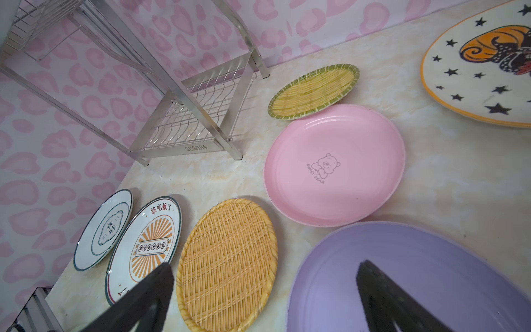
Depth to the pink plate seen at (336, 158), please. 29.5 cm
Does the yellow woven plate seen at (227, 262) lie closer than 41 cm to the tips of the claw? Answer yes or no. yes
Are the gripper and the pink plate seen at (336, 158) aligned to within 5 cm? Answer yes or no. no
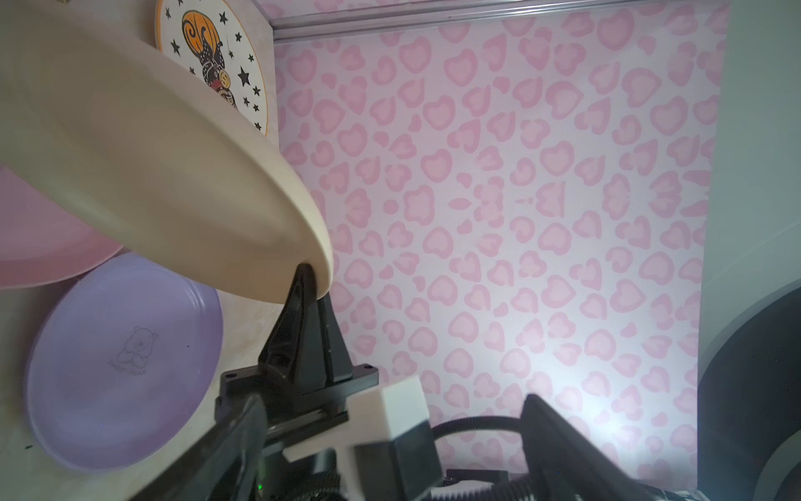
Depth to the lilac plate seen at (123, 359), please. 29.1 cm
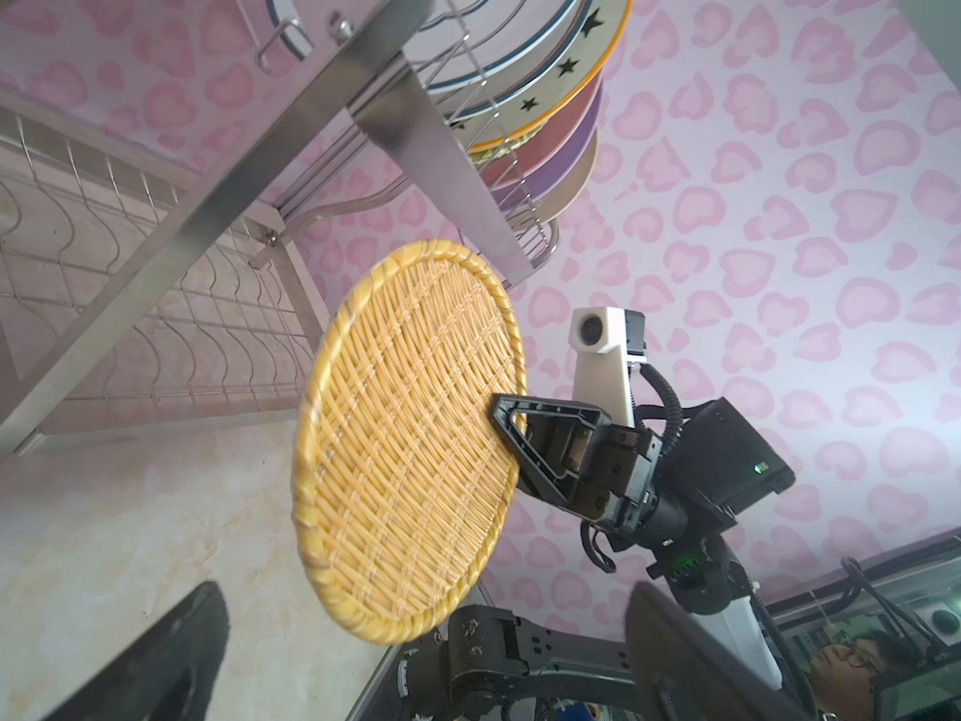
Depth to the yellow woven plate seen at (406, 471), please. 19.6 cm
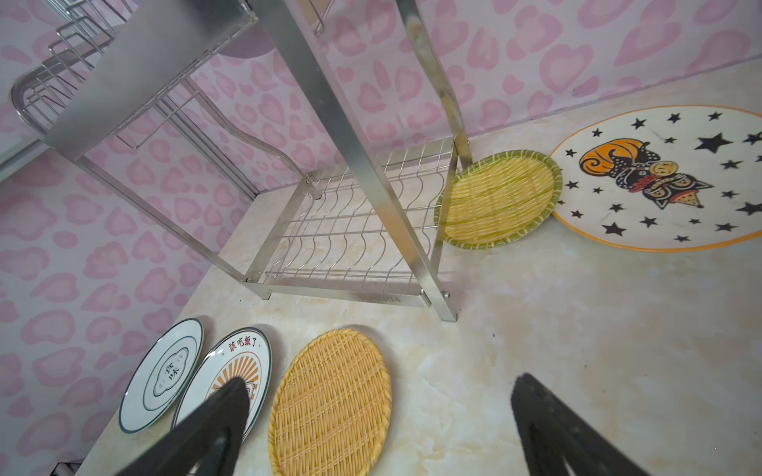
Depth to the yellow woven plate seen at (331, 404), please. 34.4 cm
